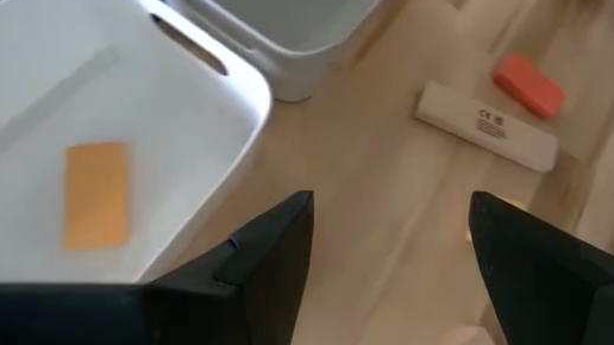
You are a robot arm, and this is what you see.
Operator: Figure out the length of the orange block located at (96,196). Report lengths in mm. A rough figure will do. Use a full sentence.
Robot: The actual length of the orange block located at (96,196) is close to 63 mm.
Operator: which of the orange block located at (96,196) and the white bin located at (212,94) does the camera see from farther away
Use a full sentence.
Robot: For the orange block located at (96,196) versus the white bin located at (212,94), the deeper object is the white bin.
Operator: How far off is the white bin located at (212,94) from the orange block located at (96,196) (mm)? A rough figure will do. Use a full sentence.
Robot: The segment joining the orange block located at (96,196) and the white bin located at (212,94) has a length of 93 mm.
